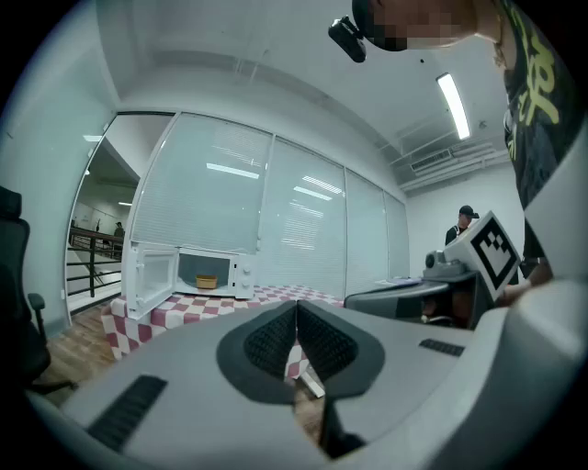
- farther from lens, pixel (356, 160) or pixel (408, 297): Pixel (356, 160).
- greater camera distance (pixel (178, 244), pixel (228, 124)): Pixel (228, 124).
- distance from camera to pixel (204, 275): 733 mm.
- dist pixel (232, 161) to pixel (178, 244): 869 mm.
- camera-to-pixel (252, 179) distance: 1214 mm.
- pixel (232, 161) depth estimate: 1141 mm.
- Distance (pixel (252, 179), pixel (408, 297)): 1360 mm.
